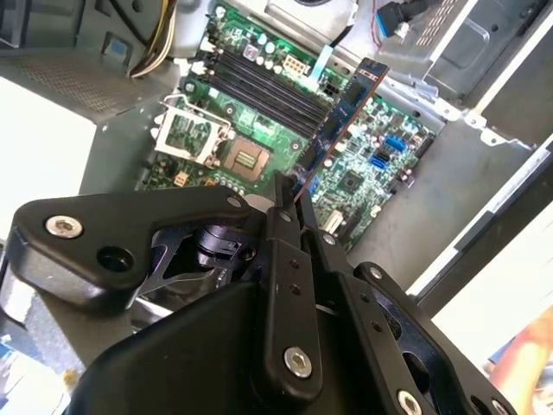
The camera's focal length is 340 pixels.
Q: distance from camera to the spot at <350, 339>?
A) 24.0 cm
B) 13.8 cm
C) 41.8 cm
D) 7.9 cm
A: D)
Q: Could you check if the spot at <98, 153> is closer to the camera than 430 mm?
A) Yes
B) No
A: A)
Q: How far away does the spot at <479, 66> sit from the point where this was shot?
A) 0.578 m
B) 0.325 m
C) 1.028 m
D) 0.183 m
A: B)
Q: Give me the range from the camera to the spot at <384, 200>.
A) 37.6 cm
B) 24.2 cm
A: A)
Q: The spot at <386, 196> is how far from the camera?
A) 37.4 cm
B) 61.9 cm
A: A)
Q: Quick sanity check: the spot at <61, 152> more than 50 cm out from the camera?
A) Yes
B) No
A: B)
